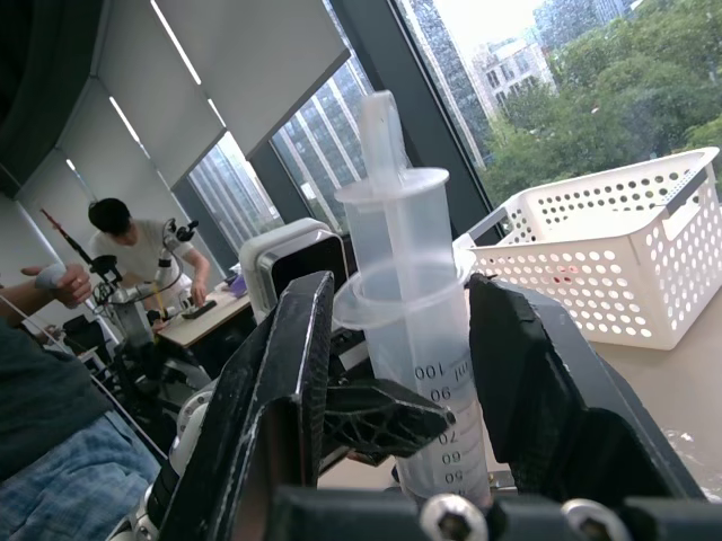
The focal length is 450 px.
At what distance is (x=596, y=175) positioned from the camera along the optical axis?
0.487 metres

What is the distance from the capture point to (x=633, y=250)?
35.3cm

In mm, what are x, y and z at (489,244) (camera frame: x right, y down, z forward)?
(188, -40, 625)

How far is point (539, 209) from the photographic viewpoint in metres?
0.569

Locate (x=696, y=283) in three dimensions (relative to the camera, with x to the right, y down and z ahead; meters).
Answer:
(0.301, 0.009, 0.392)

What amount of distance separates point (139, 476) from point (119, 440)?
0.086 meters

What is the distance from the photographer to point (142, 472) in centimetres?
82.1

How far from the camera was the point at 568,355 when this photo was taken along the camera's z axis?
0.213 ft

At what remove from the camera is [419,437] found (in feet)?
0.311

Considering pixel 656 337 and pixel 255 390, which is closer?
pixel 255 390

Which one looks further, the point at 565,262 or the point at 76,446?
the point at 76,446

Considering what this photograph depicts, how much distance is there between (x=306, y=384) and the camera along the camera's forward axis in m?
0.064

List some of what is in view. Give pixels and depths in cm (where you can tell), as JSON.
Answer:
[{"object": "person", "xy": [134, 254]}, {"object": "syringe", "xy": [423, 371], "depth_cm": 10.0}]

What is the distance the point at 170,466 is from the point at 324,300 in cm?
23.1

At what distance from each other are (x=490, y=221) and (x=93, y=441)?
0.763 m

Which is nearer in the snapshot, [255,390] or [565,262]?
[255,390]

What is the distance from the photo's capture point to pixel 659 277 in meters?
0.362

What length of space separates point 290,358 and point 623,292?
15.82 inches
